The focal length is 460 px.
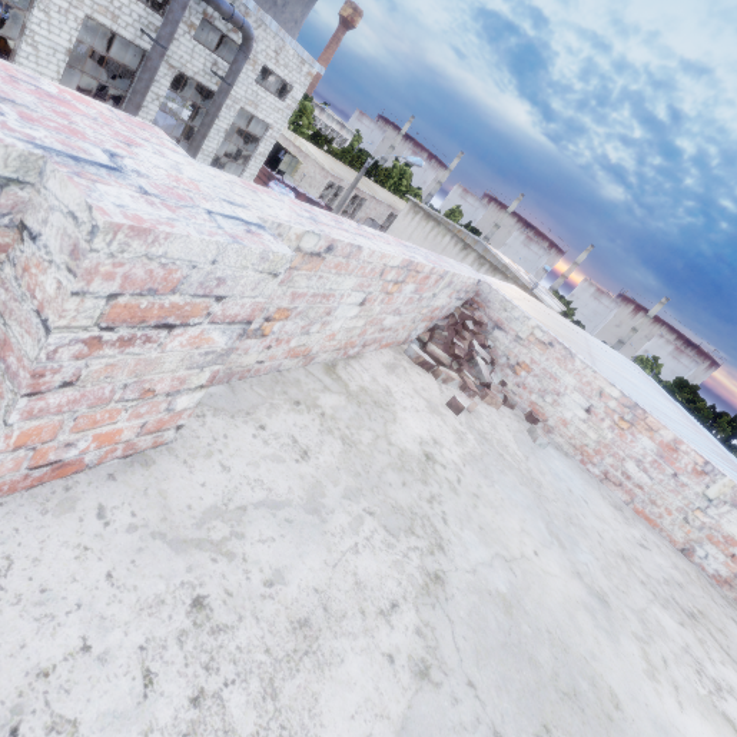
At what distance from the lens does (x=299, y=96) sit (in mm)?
27026

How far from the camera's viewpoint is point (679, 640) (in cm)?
296

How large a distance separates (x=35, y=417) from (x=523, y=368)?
177 inches

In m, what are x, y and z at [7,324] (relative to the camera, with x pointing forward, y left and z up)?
(0.90, 0.73, 0.09)

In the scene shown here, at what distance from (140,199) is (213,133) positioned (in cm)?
2800

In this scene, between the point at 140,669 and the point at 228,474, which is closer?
the point at 140,669

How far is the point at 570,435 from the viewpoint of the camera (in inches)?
186

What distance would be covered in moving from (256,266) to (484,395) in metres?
3.44

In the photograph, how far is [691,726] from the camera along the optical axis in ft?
7.57

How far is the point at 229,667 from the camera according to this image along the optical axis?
1.17 metres

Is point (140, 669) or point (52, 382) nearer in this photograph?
point (52, 382)

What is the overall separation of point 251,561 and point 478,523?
1445 millimetres

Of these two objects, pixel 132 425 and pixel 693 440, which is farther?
pixel 693 440

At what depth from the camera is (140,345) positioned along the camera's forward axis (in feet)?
3.50

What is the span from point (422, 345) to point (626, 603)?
2391 millimetres

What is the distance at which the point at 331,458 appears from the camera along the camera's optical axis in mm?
2101

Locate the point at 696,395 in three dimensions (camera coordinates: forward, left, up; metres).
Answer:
(69.45, -48.11, -3.73)

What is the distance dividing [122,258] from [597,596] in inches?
117

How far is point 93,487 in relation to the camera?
1.28 meters

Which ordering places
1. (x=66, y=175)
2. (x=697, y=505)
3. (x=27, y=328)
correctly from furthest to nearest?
(x=697, y=505), (x=27, y=328), (x=66, y=175)

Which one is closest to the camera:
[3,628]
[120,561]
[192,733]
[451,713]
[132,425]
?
[3,628]

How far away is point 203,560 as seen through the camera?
1.33 metres

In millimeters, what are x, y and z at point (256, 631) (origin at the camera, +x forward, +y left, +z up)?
(1278, 304, -706)
